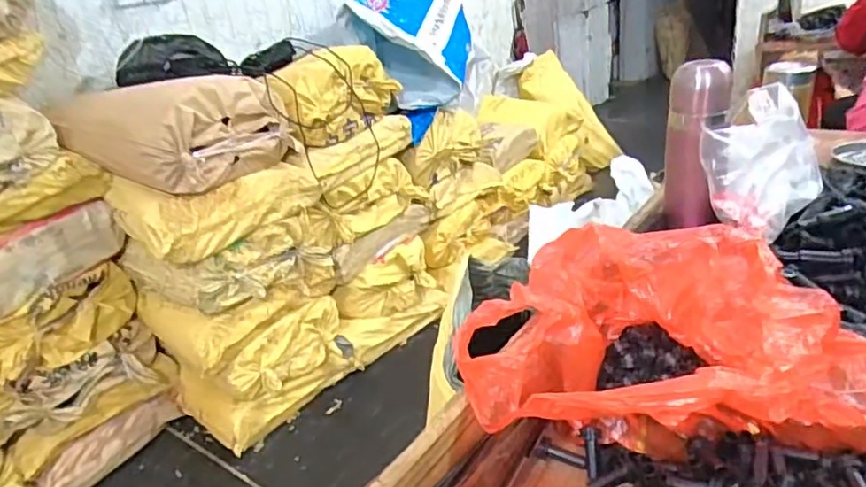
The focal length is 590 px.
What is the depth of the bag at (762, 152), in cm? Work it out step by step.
Edges: (743, 96), (776, 238)
Actual span ≈ 16.4 cm
Apparent span = √((776 − 743)² + (238 − 96)²) = 146 px
Distance = focal length × actual span ÷ apparent span = 590 × 16.4 ÷ 146 = 66.3 cm
